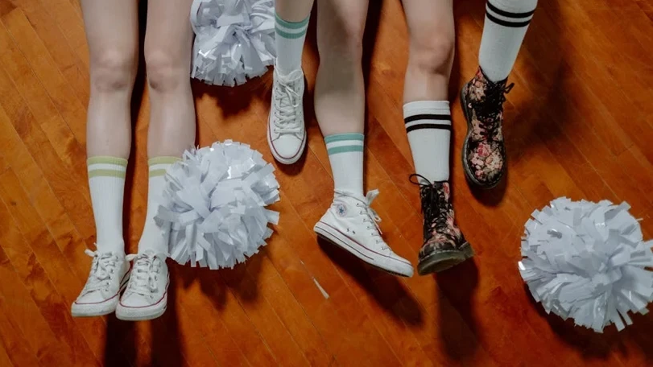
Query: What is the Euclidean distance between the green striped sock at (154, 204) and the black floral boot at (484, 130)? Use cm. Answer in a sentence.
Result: Measured point to point, the green striped sock at (154, 204) and the black floral boot at (484, 130) are 84 cm apart.
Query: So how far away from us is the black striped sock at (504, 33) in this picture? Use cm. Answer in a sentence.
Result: Looking through the camera, the black striped sock at (504, 33) is about 192 cm away.
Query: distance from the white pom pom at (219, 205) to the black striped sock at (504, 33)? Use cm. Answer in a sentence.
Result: Measured in 3D, the distance from the white pom pom at (219, 205) to the black striped sock at (504, 33) is 78 cm.
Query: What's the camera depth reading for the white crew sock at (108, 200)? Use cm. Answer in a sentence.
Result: The depth of the white crew sock at (108, 200) is 206 cm.
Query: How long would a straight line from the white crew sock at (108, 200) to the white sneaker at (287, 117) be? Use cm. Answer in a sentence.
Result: A string stretched from the white crew sock at (108, 200) to the white sneaker at (287, 117) would measure 49 cm.
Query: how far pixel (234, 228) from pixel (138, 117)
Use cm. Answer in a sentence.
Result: From pixel (234, 228) to pixel (138, 117) it is 45 cm.
